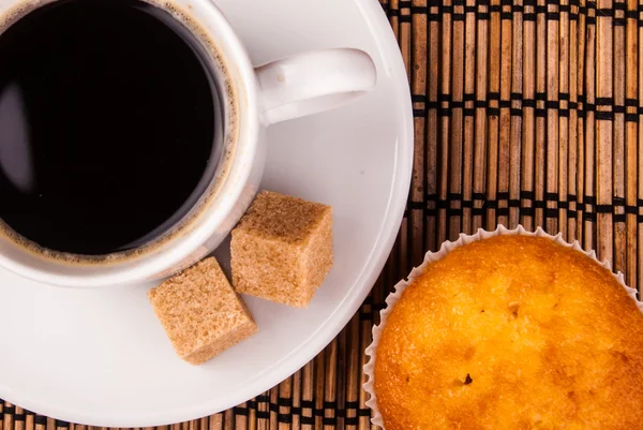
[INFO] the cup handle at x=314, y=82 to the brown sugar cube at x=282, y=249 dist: 4.5 centimetres
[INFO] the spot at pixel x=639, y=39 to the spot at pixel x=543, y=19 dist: 2.5 centimetres
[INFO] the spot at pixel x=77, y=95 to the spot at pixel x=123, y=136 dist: 1.4 centimetres
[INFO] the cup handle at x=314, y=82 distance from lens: 21.1 centimetres
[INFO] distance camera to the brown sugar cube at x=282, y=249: 24.0 centimetres
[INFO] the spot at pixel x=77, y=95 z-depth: 23.7 centimetres
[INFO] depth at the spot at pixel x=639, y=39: 27.8 centimetres
